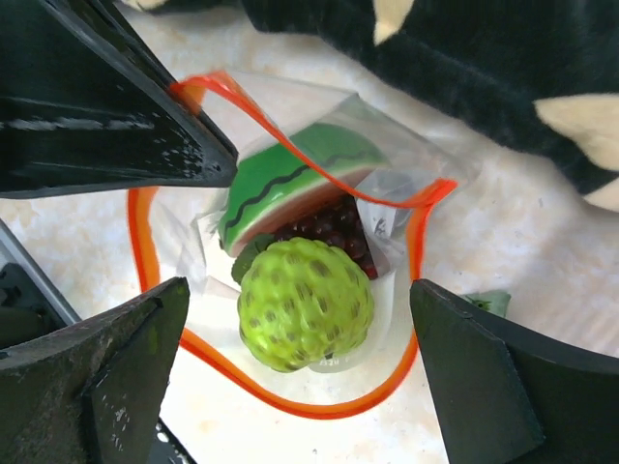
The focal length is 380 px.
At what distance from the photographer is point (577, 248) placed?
0.944ft

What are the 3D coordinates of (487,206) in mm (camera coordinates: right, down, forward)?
(149, -24, 314)

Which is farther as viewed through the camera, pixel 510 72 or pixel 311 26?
pixel 311 26

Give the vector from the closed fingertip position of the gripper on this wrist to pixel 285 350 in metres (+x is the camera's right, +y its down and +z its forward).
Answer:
(-0.008, 0.039, 0.045)

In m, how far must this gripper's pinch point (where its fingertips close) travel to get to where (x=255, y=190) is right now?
0.128

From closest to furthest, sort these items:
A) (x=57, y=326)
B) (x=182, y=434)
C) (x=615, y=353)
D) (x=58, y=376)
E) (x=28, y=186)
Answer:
(x=58, y=376) → (x=28, y=186) → (x=615, y=353) → (x=182, y=434) → (x=57, y=326)

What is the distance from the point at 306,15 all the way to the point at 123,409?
1.101 ft

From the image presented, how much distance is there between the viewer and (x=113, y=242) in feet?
1.400

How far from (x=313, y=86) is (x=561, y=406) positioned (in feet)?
1.228

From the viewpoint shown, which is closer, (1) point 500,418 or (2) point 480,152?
(1) point 500,418

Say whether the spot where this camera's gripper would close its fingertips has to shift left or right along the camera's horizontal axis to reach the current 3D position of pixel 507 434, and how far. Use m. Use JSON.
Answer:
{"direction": "right", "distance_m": 0.046}

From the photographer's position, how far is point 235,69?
42.7 centimetres

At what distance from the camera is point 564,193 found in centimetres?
29.9

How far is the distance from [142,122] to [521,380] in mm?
125

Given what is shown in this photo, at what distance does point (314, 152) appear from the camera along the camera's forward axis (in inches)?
10.24

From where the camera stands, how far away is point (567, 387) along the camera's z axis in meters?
0.062

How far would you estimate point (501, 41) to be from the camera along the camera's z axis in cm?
23.6

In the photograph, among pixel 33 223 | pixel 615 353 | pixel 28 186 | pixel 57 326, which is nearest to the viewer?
pixel 28 186

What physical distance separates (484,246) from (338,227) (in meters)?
0.129

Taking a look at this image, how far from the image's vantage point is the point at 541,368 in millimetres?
69

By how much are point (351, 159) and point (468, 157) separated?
12.9cm

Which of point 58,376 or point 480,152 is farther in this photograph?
point 480,152

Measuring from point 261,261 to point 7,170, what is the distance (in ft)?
0.403

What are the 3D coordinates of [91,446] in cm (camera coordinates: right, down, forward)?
(-4.7, 4.6, 8.1)

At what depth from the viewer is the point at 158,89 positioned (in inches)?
4.53

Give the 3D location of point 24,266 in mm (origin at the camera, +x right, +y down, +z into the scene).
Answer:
(-348, 38, 458)

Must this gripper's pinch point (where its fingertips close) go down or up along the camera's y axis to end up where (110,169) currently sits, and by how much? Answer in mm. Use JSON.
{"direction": "up", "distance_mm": 43}
